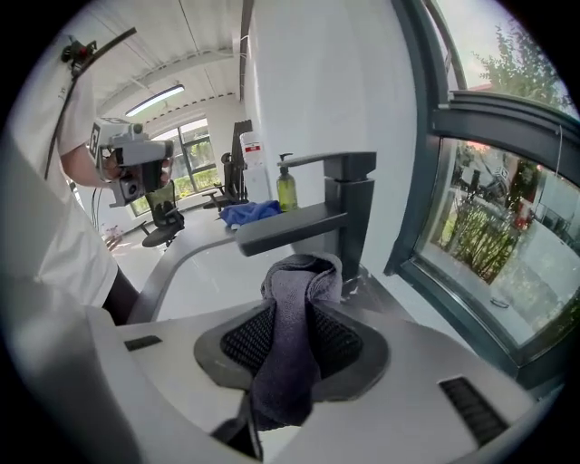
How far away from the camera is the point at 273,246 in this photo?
12.1 cm

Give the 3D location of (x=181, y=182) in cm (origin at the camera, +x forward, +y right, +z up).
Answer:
(329.5, -336.4, 155.0)

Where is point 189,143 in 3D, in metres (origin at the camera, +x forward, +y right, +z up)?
(2.888, -2.926, 2.552)

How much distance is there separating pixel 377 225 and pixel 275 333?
408mm

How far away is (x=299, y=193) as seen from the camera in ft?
2.318

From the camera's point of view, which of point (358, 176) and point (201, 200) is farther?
point (201, 200)

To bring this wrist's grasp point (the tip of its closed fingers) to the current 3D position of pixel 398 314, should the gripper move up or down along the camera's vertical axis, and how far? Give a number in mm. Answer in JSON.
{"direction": "down", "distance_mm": 54}

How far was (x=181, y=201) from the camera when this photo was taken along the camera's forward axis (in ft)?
10.747

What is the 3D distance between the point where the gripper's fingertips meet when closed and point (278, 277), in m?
0.019

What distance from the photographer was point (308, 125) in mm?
428

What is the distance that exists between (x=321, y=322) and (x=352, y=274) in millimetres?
134

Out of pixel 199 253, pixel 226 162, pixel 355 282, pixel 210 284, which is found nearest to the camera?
pixel 355 282

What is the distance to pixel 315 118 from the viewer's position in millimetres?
371

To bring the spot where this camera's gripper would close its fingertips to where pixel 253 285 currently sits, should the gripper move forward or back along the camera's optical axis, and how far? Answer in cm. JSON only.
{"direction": "forward", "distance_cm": 13.2}

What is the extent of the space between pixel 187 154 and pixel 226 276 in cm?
463.6

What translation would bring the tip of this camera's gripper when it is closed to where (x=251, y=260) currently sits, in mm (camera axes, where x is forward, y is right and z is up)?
(190, -88, -6)

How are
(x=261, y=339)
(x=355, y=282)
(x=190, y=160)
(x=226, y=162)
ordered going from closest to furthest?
1. (x=261, y=339)
2. (x=355, y=282)
3. (x=226, y=162)
4. (x=190, y=160)

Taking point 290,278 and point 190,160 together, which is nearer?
point 290,278

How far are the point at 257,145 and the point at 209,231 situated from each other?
1549mm

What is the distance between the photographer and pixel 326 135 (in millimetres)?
356

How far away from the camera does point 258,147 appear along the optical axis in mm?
1508

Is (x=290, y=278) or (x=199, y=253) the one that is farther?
(x=199, y=253)

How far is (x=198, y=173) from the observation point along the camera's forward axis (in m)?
3.334

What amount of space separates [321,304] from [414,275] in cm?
64.7

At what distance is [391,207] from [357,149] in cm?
21.3

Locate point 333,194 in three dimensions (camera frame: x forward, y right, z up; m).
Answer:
(0.135, 0.041, 0.041)

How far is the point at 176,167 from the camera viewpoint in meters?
3.059
